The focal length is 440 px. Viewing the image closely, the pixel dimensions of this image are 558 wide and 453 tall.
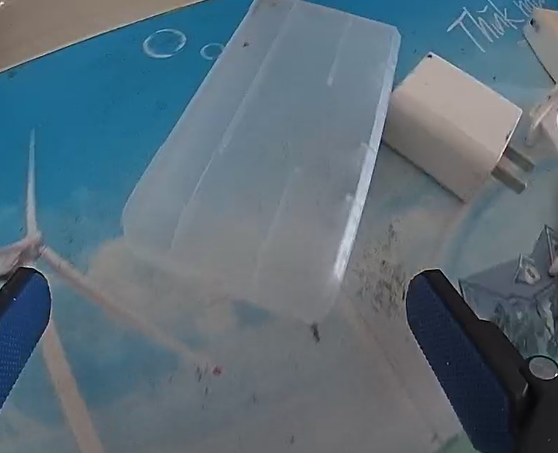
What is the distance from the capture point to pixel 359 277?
0.14 m

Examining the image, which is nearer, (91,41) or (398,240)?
(398,240)

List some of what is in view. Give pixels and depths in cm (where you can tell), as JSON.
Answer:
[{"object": "clear plastic box", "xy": [260, 141]}, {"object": "printed table", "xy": [153, 418], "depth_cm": 11.4}, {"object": "white charger", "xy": [455, 127], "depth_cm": 13.8}]

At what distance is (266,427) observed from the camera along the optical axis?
0.382 ft

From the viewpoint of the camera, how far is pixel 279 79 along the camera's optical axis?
5.18 inches

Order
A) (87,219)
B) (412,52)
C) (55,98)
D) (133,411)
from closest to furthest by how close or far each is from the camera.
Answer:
(133,411) → (87,219) → (55,98) → (412,52)

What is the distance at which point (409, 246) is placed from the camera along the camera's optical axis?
145 millimetres

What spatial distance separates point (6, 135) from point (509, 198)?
20.4 centimetres

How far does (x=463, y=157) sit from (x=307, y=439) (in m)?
0.10

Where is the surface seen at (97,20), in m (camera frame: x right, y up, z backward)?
(-0.443, 0.500, -0.920)

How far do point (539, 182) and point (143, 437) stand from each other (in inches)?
6.81

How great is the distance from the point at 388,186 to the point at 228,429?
0.10 metres

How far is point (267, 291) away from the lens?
0.11 meters

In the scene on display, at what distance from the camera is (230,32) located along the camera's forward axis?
184mm

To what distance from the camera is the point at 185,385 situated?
12.0 centimetres

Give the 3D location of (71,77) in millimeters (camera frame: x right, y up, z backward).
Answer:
(-89, 62, -165)

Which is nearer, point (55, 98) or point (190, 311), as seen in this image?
point (190, 311)

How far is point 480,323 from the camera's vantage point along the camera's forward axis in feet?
0.29
